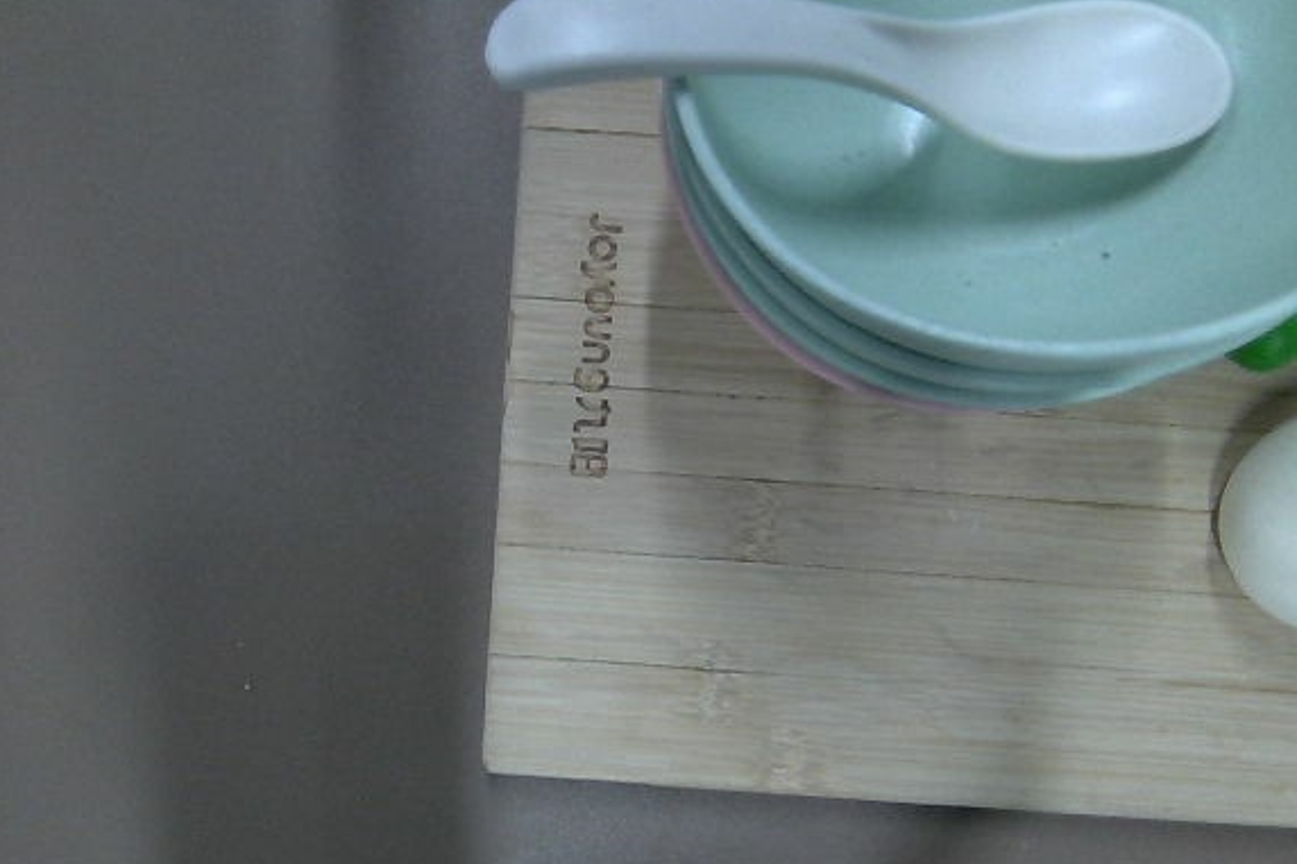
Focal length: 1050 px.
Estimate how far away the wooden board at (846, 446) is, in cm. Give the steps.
Actual size: about 19.6 cm
Opposite edges: (503, 425), (1227, 471)
Apparent size = sqrt((1227 - 503)^2 + (471 - 425)^2) = 725 px
Distance = focal length * actual size / apparent size = 1050 * 19.6 / 725 = 28.4 cm
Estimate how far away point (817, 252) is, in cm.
21.1
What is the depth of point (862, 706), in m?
0.29
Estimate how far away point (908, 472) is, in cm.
28.4
